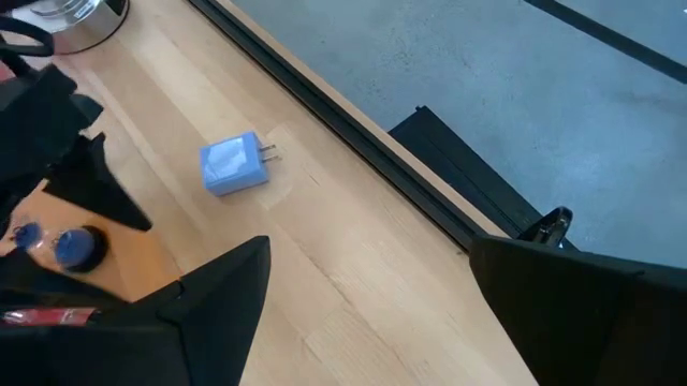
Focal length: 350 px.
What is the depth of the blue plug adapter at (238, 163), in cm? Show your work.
Physical span ~ 5.0 cm
Edges: (230, 137), (246, 188)
Span in pixels = sqrt((246 - 230)**2 + (188 - 137)**2) = 53 px
Distance = focal length * physical span / span in pixels = 350 * 5.0 / 53 = 33.0 cm
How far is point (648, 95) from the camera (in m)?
1.220
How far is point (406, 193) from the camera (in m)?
0.309
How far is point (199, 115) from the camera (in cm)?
38.3
